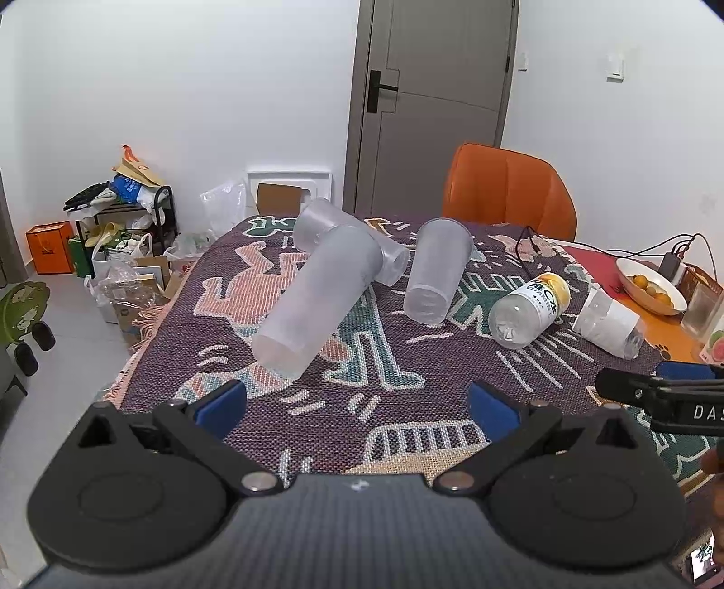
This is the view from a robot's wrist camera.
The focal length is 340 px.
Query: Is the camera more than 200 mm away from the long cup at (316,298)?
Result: yep
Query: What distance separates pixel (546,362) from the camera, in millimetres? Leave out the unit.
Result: 338
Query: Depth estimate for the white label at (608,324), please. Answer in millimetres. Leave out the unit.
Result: 337
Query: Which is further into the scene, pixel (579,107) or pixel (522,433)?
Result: pixel (579,107)
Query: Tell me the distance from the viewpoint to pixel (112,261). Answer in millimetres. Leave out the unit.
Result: 1057
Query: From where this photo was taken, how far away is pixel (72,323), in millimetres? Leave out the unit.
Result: 1276
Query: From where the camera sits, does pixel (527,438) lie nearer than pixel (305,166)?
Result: yep
